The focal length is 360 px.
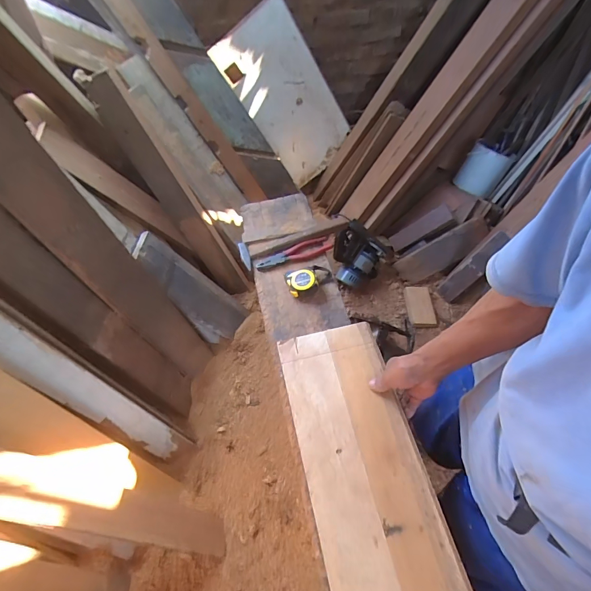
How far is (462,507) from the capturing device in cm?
62.1

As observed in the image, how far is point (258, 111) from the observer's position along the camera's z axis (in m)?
1.399

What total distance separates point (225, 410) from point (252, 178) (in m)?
0.829

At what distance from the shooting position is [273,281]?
837mm

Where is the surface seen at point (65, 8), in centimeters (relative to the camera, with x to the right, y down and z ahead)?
(-60.2, -75.2, 93.2)

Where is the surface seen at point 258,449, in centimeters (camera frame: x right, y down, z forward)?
(-10.5, 43.9, 102.9)

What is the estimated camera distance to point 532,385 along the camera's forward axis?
339 mm

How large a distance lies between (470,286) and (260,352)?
84.8 cm

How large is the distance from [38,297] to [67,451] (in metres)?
0.292

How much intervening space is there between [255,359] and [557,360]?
1.032 meters

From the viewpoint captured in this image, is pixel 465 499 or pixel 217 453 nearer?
pixel 465 499

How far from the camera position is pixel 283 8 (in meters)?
0.993

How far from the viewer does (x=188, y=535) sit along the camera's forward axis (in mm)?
831

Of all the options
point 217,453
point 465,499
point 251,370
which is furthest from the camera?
point 251,370

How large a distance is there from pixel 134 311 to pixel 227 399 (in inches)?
17.01

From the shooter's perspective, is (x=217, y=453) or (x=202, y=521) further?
(x=217, y=453)

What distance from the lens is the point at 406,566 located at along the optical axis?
0.525 metres

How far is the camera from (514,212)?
3.955ft

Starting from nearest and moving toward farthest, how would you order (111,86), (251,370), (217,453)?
(111,86), (217,453), (251,370)

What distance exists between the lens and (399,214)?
60.36 inches

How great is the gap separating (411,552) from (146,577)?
0.645 metres

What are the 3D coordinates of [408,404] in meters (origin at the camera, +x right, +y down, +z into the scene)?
(0.209, 0.201, 0.662)
